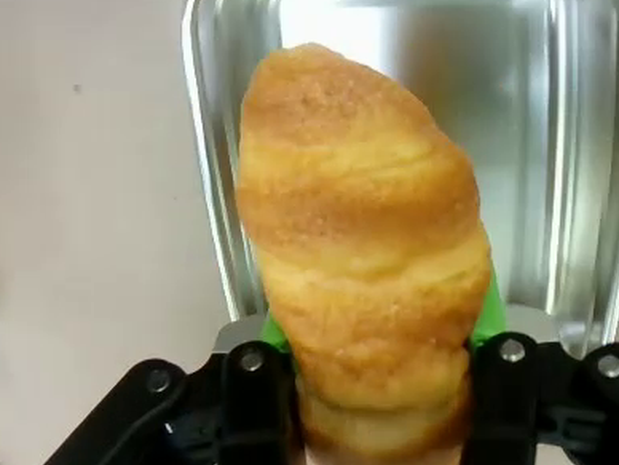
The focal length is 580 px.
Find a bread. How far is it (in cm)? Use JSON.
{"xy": [359, 256], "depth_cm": 9.8}
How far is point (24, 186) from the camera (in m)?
0.237
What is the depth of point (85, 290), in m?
0.252
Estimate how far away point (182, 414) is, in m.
0.091
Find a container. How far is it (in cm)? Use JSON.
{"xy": [563, 79], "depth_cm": 19.3}
